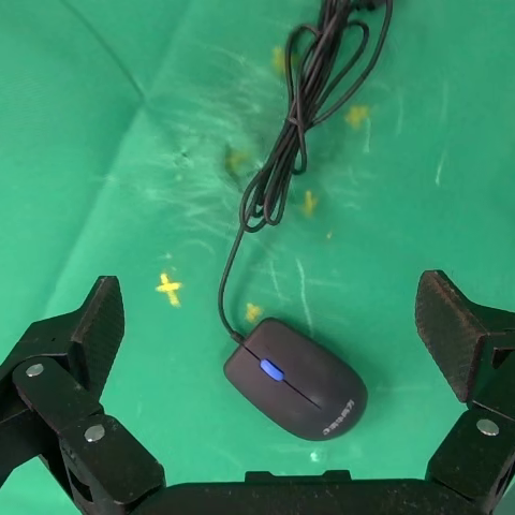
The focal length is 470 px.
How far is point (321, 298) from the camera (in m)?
0.314
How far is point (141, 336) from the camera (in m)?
0.293
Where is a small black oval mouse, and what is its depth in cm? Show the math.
Position in the image: (297, 383)
Endpoints: (268, 416), (322, 345)
Size in pixels = √((322 − 268)² + (416 − 345)²) = 89 px
Actual size ≈ 6.0 cm
Distance from the camera = focal length × actual size ÷ size in pixels = 470 × 6.0 ÷ 89 = 31.7 cm
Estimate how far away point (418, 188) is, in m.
0.302
